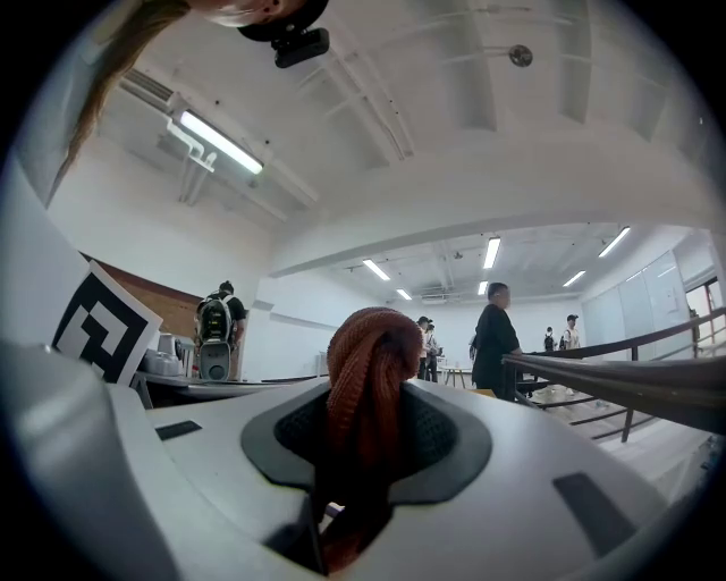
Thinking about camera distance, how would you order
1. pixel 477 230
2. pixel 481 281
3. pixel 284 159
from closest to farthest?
pixel 477 230, pixel 284 159, pixel 481 281

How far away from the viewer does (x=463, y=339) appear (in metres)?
5.380

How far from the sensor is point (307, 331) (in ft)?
14.342

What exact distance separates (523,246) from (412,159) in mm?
3531

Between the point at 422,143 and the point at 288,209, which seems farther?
the point at 288,209

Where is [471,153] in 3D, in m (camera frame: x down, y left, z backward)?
(-1.655, -1.232, -1.510)

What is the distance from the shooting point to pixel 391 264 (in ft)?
16.449

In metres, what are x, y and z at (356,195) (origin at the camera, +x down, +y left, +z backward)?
(-1.438, 0.155, -2.325)

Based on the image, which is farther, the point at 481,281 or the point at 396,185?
the point at 481,281

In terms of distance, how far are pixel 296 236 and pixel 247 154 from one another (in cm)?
156.9

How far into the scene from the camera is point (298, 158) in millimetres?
2167

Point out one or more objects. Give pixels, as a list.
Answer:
- cloth [369,364]

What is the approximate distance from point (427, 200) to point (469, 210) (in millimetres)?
478

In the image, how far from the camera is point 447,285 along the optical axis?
19.112 ft

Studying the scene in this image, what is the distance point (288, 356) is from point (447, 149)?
195.00 inches

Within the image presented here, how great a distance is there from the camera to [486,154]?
4.621 ft

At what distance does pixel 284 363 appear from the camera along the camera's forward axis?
3672 millimetres

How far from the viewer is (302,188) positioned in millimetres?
2573
